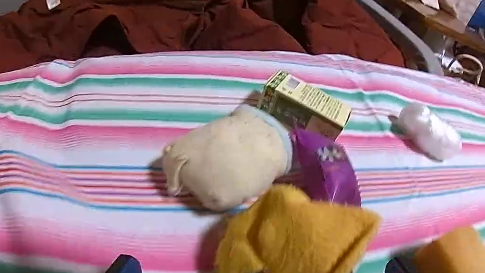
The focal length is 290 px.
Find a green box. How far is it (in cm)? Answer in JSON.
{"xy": [307, 105], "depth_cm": 21.9}
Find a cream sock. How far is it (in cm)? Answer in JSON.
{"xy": [227, 162], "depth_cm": 15.6}
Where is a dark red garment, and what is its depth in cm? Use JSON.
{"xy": [189, 24], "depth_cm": 60.2}
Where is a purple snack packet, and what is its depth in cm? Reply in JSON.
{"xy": [326, 172], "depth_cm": 17.3}
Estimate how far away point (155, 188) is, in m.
0.176
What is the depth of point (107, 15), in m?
0.457
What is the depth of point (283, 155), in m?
0.178
